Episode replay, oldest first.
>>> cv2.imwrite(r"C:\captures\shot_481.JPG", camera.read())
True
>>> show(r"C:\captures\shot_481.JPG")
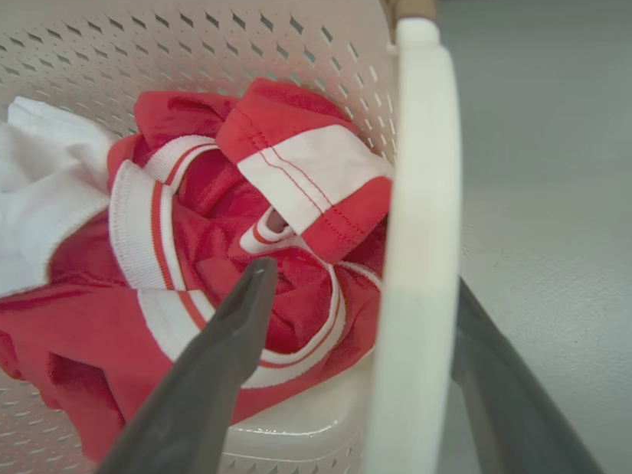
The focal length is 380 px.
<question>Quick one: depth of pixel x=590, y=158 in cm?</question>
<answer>19.3 cm</answer>
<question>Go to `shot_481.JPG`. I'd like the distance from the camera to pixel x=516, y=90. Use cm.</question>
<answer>21.5 cm</answer>
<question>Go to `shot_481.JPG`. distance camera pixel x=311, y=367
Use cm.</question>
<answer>17.3 cm</answer>
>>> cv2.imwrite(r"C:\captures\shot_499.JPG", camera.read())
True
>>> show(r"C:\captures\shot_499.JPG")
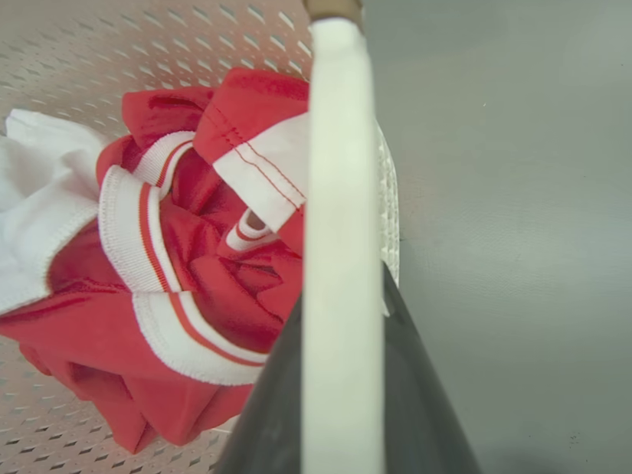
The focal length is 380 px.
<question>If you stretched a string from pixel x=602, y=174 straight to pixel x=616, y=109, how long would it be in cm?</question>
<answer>6.7 cm</answer>
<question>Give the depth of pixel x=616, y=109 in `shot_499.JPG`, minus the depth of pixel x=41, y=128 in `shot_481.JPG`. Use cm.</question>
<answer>10.1 cm</answer>
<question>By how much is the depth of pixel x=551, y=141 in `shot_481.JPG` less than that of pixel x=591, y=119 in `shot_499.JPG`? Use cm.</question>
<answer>10.5 cm</answer>
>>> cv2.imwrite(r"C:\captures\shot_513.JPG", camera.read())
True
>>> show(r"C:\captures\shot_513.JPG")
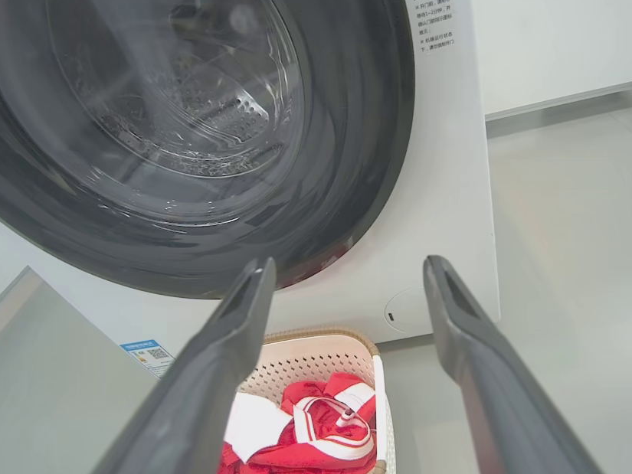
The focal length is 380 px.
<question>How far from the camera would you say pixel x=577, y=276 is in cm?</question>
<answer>59.2 cm</answer>
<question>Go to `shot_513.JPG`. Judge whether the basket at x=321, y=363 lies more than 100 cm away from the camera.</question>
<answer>no</answer>
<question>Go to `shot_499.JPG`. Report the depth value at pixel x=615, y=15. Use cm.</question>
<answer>32.4 cm</answer>
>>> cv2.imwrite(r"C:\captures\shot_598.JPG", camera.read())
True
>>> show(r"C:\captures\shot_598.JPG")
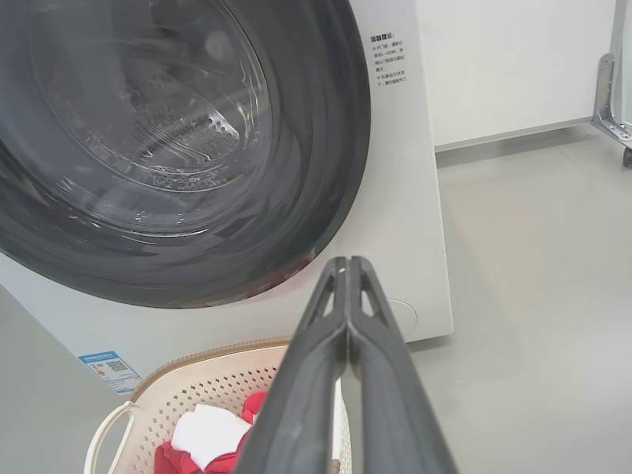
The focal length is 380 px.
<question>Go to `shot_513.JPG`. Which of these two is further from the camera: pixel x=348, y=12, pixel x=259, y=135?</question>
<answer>pixel x=259, y=135</answer>
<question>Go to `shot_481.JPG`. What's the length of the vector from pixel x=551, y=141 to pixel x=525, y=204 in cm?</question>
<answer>3.9 cm</answer>
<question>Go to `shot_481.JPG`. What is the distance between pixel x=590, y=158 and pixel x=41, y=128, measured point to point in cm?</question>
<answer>28.5 cm</answer>
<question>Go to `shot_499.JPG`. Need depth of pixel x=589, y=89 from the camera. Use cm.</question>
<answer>31.7 cm</answer>
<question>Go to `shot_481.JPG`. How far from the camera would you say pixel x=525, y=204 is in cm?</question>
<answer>20.1 cm</answer>
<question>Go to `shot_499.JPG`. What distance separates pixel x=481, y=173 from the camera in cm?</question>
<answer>30.1 cm</answer>
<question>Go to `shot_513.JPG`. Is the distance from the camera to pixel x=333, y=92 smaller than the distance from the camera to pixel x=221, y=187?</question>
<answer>yes</answer>
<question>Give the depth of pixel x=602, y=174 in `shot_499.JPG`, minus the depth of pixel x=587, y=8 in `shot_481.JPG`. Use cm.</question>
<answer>8.3 cm</answer>
